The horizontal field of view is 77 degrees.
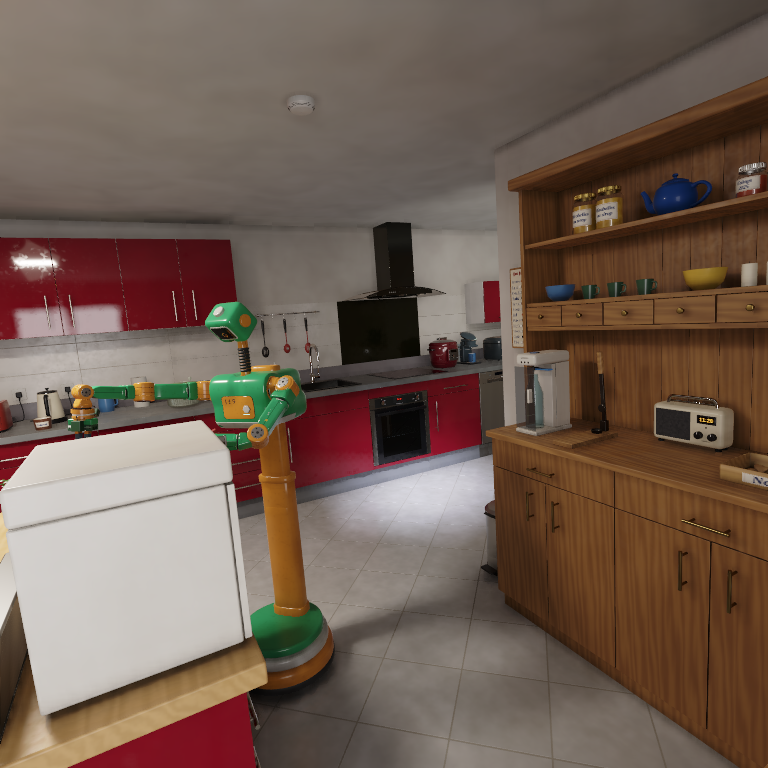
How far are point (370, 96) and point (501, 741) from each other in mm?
2431

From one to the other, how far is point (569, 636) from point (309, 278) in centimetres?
351.9

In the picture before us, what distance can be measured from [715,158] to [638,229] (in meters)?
0.32

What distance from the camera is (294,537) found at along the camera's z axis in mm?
2065

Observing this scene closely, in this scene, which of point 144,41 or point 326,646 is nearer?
point 144,41

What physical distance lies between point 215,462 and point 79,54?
4.910ft

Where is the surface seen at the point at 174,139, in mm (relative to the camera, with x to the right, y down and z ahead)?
(-959, -1119, 2201)

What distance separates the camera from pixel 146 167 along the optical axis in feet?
8.35

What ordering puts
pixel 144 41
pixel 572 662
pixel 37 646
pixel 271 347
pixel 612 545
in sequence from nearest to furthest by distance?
pixel 37 646 → pixel 144 41 → pixel 612 545 → pixel 572 662 → pixel 271 347

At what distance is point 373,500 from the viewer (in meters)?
3.90

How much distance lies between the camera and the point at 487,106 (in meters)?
2.09

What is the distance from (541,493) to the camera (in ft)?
6.69

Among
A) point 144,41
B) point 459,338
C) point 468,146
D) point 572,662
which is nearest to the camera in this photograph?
point 144,41

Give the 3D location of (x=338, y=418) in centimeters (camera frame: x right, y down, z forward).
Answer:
(-37.9, 28.7, 400.0)

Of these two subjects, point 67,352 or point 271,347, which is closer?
point 67,352

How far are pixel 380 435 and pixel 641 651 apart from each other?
106.83 inches

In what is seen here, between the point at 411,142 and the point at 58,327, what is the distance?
2671 mm

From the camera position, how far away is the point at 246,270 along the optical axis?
419.7cm

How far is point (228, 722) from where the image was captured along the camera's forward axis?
2.759 ft

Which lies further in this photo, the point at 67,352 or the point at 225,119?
the point at 67,352

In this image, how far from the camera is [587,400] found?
231.2 centimetres

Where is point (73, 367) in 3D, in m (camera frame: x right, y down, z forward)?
(-2.357, -0.125, 3.649)

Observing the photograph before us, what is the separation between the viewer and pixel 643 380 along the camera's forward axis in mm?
2046
